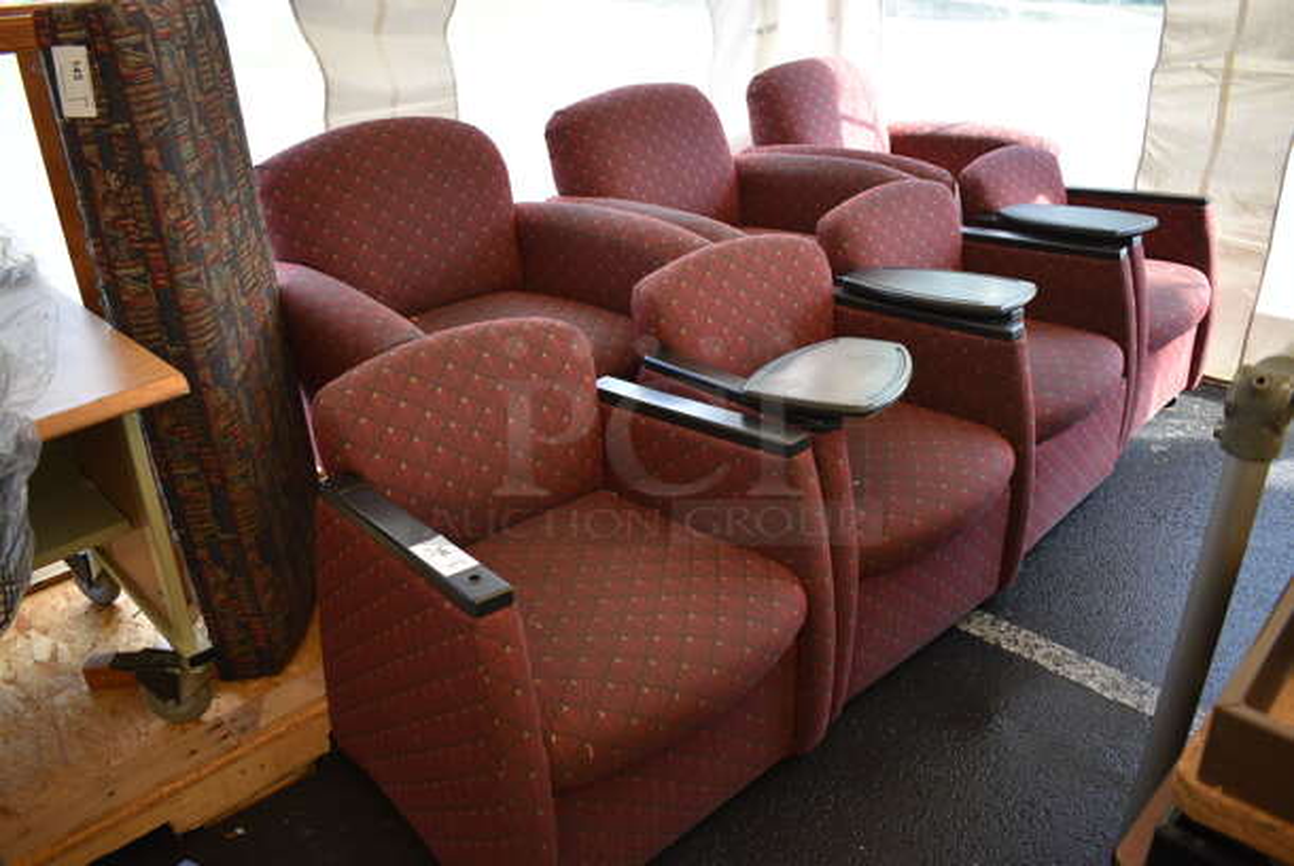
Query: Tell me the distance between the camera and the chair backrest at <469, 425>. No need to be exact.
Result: 2.4 meters
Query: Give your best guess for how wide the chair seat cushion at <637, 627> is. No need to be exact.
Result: 0.5 meters
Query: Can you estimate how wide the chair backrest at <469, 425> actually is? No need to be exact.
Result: 0.5 meters
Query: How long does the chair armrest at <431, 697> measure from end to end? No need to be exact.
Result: 0.6 meters
